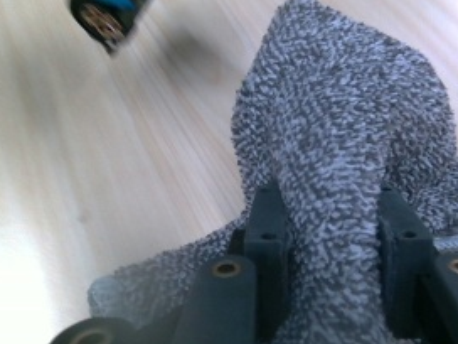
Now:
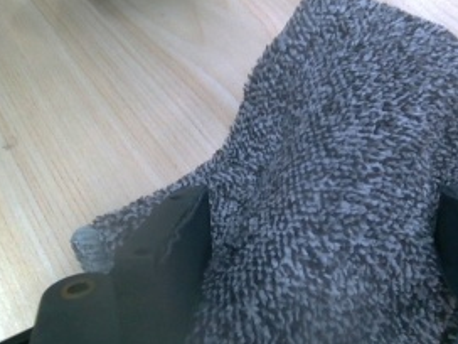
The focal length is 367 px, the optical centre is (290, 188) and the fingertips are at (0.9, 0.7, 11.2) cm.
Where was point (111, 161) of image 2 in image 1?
[159, 235]
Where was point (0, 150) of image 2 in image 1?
[76, 223]
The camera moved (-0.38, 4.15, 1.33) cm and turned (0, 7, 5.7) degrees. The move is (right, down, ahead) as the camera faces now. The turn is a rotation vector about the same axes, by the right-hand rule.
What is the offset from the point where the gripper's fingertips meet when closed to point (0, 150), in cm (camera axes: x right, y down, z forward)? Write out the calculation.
Same point in image 1: (76, 223)
Lens distortion: small
Without the rotation = (76, 223) rotated by (0, -7, -5.7) degrees = (16, 251)
Disparity in y = 251 − 150 = 101 px
Pixels from centre = 251 − 188 = 63 px
Depth = (focal length × move down − pixels from centre × move ahead) ÷ disparity = (367 × 4.15 − 63 × 1.33) ÷ 101 = (1523.05 − 83.79) ÷ 101 = 1439.26 ÷ 101 = 14.3 cm
Right of the camera = (x − centre x) × depth ÷ focal length = (0 − 290) × 14.3 ÷ 367 = -11.3 cm
Down from the camera = (y − centre y) × depth ÷ focal length = (150 − 188) × 14.3 ÷ 367 = -1.5 cm
From the fingertips = (right, down, depth) − fingertips = (-11.3, -1.5, 14.3) − (0.9, 0.7, 11.2) = (-12.2, -2.2, 3.1) cm
Would the fingertips close on that exact spot? no
